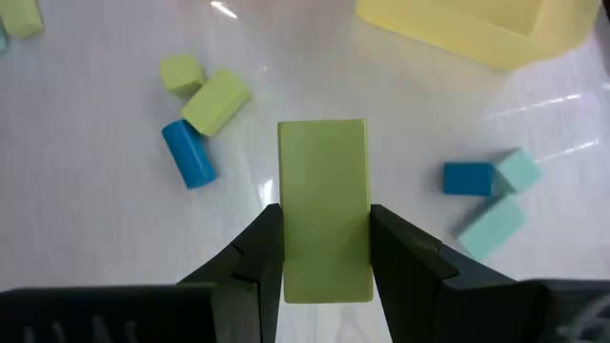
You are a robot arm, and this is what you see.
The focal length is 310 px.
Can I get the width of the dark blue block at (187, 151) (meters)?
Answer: Approximately 0.029 meters.
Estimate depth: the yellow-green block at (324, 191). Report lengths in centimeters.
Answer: Approximately 10.6 centimeters.
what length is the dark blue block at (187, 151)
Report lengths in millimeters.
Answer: Approximately 65 millimeters.
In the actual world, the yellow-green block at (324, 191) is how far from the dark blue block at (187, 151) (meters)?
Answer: Approximately 0.214 meters.
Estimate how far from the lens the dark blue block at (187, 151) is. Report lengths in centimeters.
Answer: Approximately 28.6 centimeters.
